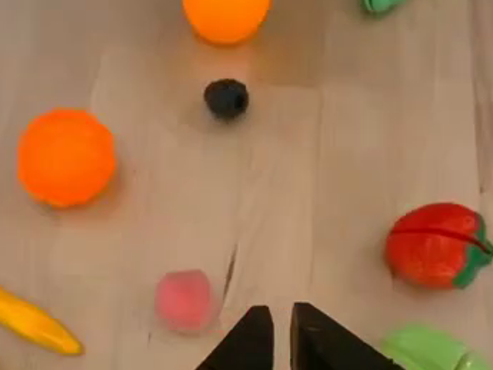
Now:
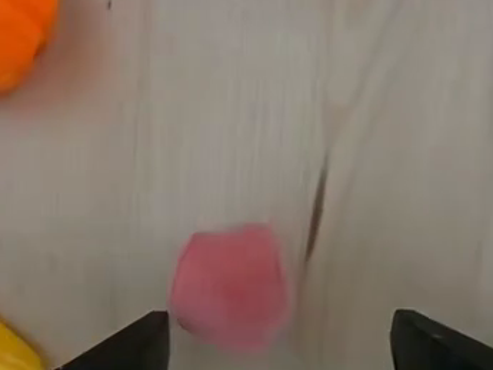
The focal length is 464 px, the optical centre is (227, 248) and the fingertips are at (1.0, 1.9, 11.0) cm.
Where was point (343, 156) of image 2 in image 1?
[244, 244]
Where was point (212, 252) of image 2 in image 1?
[175, 281]
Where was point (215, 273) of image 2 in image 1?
[177, 291]
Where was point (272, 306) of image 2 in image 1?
[205, 310]
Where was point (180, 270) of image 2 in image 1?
[159, 289]
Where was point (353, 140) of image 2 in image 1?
[249, 238]
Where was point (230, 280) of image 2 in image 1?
[184, 293]
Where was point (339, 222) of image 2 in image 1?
[241, 275]
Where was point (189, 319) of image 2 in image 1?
[163, 314]
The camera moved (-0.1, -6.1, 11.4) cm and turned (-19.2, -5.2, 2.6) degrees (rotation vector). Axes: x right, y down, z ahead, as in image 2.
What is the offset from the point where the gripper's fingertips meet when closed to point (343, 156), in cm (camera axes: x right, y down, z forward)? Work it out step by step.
Match in image 1: (244, 244)
Lens distortion: small
With the camera's turn undone = (244, 244) rotated by (19.2, 5.2, -2.6) degrees = (285, 79)
Shift in y = 79 - 156 = -77 px
Pixels from centre = 79 - 248 = -169 px
Depth = (focal length * move down - pixels from centre * move ahead) / shift = (464 * (-6.1) - (-169) * 11.4) / (-77) = (-2830.4 - (-1926.6)) / (-77) = -903.8 / (-77) = 11.7 cm
Right of the camera = (x - centre x) * depth / focal length = (343 - 227) * 11.7 / 464 = 2.9 cm
Down from the camera = (y - centre y) * depth / focal length = (156 - 248) * 11.7 / 464 = -2.3 cm
From the fingertips = (right, down, depth) - fingertips = (2.9, -2.3, 11.7) - (1.0, 1.9, 11.0) = (1.9, -4.2, 0.7) cm
Would closing now pinch that exact spot? no
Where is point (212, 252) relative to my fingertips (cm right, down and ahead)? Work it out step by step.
Match in image 1: (175, 281)
Lens distortion: small
With the camera's turn undone = (175, 281) rotated by (19.2, 5.2, -2.6) degrees = (215, 124)
Shift in y = 124 - 252 = -128 px
Pixels from centre = 124 - 248 = -124 px
Depth = (focal length * move down - pixels from centre * move ahead) / shift = (464 * (-6.1) - (-124) * 11.4) / (-128) = (-2830.4 - (-1413.6)) / (-128) = -1416.8 / (-128) = 11.1 cm
Right of the camera = (x - centre x) * depth / focal length = (212 - 227) * 11.1 / 464 = -0.4 cm
Down from the camera = (y - centre y) * depth / focal length = (252 - 248) * 11.1 / 464 = 0.1 cm
From the fingertips = (right, down, depth) - fingertips = (-0.4, 0.1, 11.1) - (1.0, 1.9, 11.0) = (-1.4, -1.8, 0.1) cm
Would closing now pinch that exact spot? maybe
